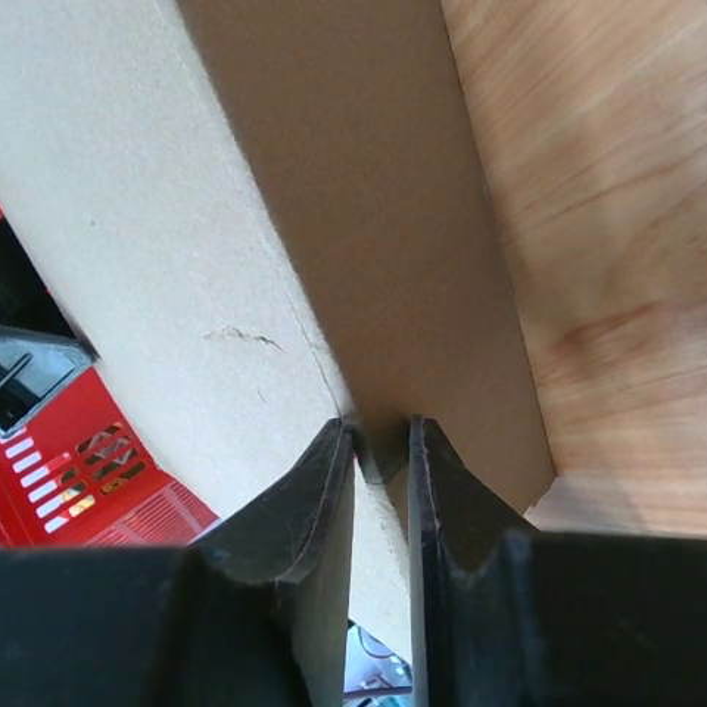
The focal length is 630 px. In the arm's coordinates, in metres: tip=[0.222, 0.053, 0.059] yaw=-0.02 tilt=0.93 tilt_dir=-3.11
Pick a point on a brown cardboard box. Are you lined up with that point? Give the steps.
Brown cardboard box: pixel (220, 143)
Spot straight below the gripper: (476, 348)
Error right in the picture ≈ -0.031 m
Error up in the picture ≈ 0.061 m
Picture right, in the arm's axes = (cos(yaw), sin(yaw)) = (cos(-0.02), sin(-0.02)) = (1.000, -0.020)
Picture up, in the arm's axes = (-sin(yaw), cos(yaw)) = (0.020, 1.000)
Move = error right × picture right + error up × picture up = -0.031 × (1.000, -0.020) + 0.061 × (0.020, 1.000) = (-0.030, 0.062) m
New position = tip + move = (0.222, 0.053) + (-0.030, 0.062) = (0.192, 0.115) m
Distance to move = √((-0.030)² + 0.062²) = 0.069 m
Lined up (within 0.02 m)? 0.069 ≥ 0.02, so no
